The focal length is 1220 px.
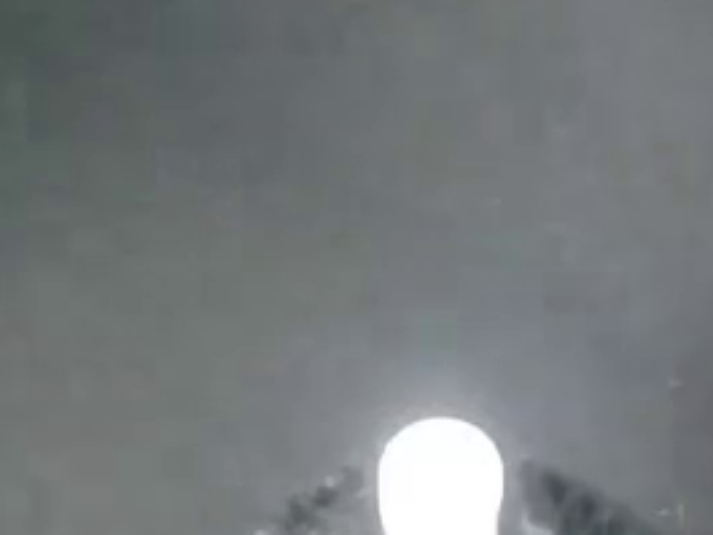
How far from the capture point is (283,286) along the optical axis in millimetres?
182

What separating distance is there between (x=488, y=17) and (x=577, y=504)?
77mm

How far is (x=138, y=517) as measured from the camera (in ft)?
0.63

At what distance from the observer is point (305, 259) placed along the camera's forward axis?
181 mm

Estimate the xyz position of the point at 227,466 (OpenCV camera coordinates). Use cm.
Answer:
(-2.0, 3.0, 19.0)

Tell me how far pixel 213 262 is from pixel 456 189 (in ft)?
0.12

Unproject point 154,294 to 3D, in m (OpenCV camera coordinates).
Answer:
(-0.029, 0.004, 0.183)

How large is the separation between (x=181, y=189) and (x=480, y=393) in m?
0.05

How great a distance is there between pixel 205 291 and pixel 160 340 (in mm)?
10

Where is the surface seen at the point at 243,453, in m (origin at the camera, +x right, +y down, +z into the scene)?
(-0.017, 0.028, 0.189)

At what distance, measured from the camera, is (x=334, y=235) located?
0.18m

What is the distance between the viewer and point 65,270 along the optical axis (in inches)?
7.16

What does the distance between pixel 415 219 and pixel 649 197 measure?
0.114ft

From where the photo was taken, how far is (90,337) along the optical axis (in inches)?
7.27

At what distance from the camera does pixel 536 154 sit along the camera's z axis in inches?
6.93

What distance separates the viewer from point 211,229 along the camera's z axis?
0.18m

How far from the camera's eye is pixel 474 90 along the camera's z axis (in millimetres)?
174
